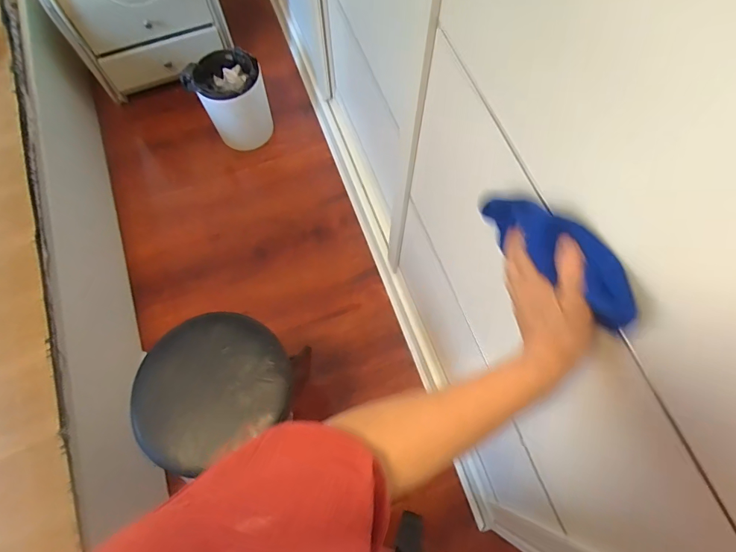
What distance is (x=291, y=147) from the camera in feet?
5.263

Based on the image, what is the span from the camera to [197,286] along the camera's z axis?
4.903 feet

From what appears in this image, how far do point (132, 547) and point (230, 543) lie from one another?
41 millimetres

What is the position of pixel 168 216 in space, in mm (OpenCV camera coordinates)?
(-693, -206, 1499)

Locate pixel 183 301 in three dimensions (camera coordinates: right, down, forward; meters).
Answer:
(-0.631, 0.088, 1.468)

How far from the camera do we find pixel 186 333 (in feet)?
2.796

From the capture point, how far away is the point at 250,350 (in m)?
0.841

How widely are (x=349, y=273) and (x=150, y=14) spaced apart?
1065mm

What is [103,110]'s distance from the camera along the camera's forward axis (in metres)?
1.623

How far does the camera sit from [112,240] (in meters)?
1.357

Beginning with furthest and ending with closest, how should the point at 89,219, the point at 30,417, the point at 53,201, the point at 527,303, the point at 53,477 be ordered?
the point at 89,219, the point at 53,201, the point at 30,417, the point at 53,477, the point at 527,303

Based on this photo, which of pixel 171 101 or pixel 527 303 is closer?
pixel 527 303

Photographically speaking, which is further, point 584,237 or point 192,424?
point 192,424

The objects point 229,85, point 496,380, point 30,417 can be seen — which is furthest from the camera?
point 229,85

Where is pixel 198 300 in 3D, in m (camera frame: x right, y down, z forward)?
(-0.586, 0.087, 1.489)

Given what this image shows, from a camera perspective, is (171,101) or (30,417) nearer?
(30,417)

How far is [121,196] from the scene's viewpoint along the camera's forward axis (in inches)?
59.48

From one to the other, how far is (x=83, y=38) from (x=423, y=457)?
1.636 metres

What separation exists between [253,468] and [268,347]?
0.586 m

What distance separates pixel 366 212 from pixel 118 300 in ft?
2.611

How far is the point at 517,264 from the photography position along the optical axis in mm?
426

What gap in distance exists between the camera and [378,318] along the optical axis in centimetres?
131.5

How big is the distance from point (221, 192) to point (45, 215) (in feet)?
1.946
